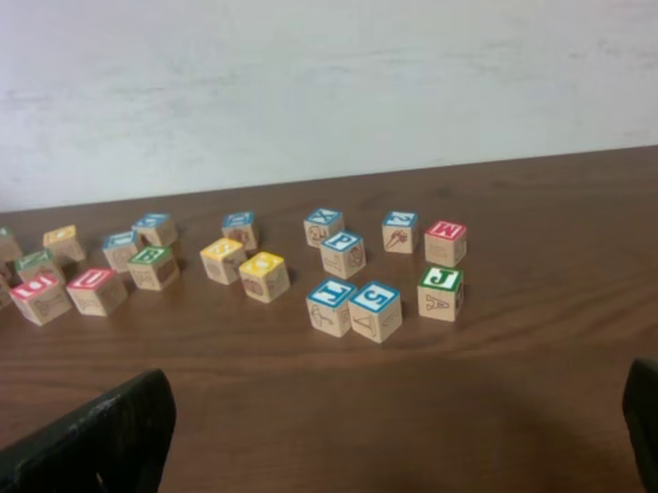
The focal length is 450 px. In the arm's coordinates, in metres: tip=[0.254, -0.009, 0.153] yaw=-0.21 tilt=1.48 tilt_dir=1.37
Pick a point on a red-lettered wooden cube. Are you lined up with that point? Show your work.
Red-lettered wooden cube: at (96, 289)
Where the gripper would land if lowered straight down: below the image
Error right in the image ~ -0.267 m
Error up in the image ~ 0.243 m
Image right, in the arm's axes = (cos(yaw), sin(yaw)) = (cos(-0.21), sin(-0.21)) = (0.978, -0.208)
Image up, in the arm's axes = (-sin(yaw), cos(yaw)) = (0.208, 0.978)
Move = error right * image right + error up * image up = -0.267 * (0.978, -0.208) + 0.243 * (0.208, 0.978) = (-0.211, 0.293) m
Goal = tip + move = (0.254, -0.009) + (-0.211, 0.293) = (0.043, 0.284) m
Distance to move = sqrt((-0.211)**2 + 0.293**2) = 0.361 m
Lined up (within 0.02 m)? 0.361 >= 0.02, so no
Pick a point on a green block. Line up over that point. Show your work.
Green block: at (440, 278)
Where the gripper would land if lowered straight down: below the image
Error right in the image ~ 0.026 m
Error up in the image ~ 0.226 m
Image right, in the arm's axes = (cos(yaw), sin(yaw)) = (cos(-0.21), sin(-0.21)) = (0.978, -0.208)
Image up, in the arm's axes = (-sin(yaw), cos(yaw)) = (0.208, 0.978)
Move = error right * image right + error up * image up = 0.026 * (0.978, -0.208) + 0.226 * (0.208, 0.978) = (0.072, 0.216) m
Goal = tip + move = (0.254, -0.009) + (0.072, 0.216) = (0.326, 0.207) m
Distance to move = sqrt(0.072**2 + 0.216**2) = 0.228 m
Lined up before moving (within 0.02 m)? 0.228 >= 0.02, so no
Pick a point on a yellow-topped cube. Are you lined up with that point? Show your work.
Yellow-topped cube: at (263, 274)
Where the gripper would land if lowered straight down: below the image
Error right in the image ~ -0.120 m
Error up in the image ~ 0.247 m
Image right, in the arm's axes = (cos(yaw), sin(yaw)) = (cos(-0.21), sin(-0.21)) = (0.978, -0.208)
Image up, in the arm's axes = (-sin(yaw), cos(yaw)) = (0.208, 0.978)
Move = error right * image right + error up * image up = -0.120 * (0.978, -0.208) + 0.247 * (0.208, 0.978) = (-0.066, 0.267) m
Goal = tip + move = (0.254, -0.009) + (-0.066, 0.267) = (0.188, 0.258) m
Distance to move = sqrt((-0.066)**2 + 0.267**2) = 0.275 m
Lined up (within 0.02 m)? 0.275 >= 0.02, so no
